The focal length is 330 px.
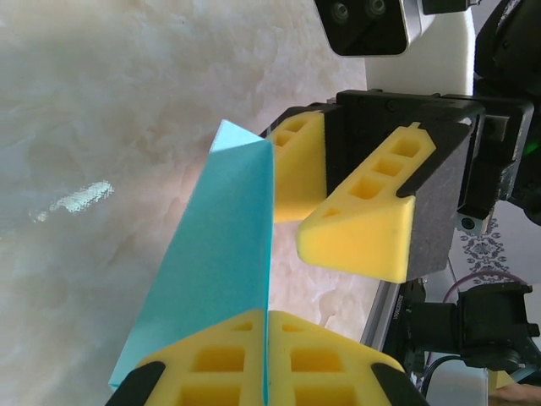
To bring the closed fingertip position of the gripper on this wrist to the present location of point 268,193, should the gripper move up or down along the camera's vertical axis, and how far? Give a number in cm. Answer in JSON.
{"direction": "up", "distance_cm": 3.9}

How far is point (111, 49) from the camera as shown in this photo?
184 mm

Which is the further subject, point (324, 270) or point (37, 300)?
point (324, 270)

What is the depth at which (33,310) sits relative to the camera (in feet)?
0.454

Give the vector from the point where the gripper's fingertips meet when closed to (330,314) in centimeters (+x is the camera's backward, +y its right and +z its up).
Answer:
(-22.5, 6.2, -7.0)

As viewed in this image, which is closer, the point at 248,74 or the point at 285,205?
the point at 285,205

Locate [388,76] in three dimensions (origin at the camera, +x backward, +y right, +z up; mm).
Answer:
(-155, 58, 61)

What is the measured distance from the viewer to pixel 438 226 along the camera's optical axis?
0.110 metres

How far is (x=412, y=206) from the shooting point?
9.5 cm

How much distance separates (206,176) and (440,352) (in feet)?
1.309

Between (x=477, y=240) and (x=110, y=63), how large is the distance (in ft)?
2.430

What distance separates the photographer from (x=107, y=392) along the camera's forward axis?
15.6 cm

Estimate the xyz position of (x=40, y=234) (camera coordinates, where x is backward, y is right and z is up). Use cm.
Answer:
(-14.5, -9.8, -1.3)

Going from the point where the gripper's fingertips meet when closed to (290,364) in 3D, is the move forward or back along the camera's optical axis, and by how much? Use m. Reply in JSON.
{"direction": "back", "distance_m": 0.031}

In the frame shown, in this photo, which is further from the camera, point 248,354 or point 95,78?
point 95,78

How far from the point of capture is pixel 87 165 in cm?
16.5

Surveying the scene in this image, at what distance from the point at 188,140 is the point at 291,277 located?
14.0 cm

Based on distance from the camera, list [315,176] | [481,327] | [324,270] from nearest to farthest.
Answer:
[315,176], [324,270], [481,327]

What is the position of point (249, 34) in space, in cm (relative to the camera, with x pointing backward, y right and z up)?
(-28.8, -1.3, 15.0)

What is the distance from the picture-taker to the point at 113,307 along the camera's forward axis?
16.4cm

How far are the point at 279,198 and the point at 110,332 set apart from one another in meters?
0.106

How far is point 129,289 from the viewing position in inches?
6.76

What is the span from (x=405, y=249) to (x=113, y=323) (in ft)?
0.460

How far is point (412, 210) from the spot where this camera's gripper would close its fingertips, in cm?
5.3

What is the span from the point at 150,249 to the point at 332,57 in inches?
13.74

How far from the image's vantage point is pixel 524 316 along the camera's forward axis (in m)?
0.329

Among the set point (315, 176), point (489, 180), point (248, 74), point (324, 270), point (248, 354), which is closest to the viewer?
point (248, 354)
